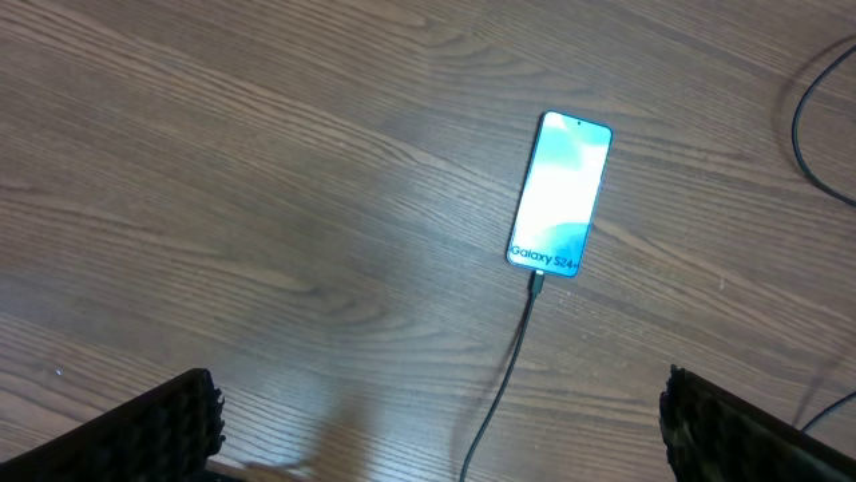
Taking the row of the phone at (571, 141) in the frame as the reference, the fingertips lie below it.
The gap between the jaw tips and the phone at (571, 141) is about 39 centimetres.
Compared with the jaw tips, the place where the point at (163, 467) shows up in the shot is lower.
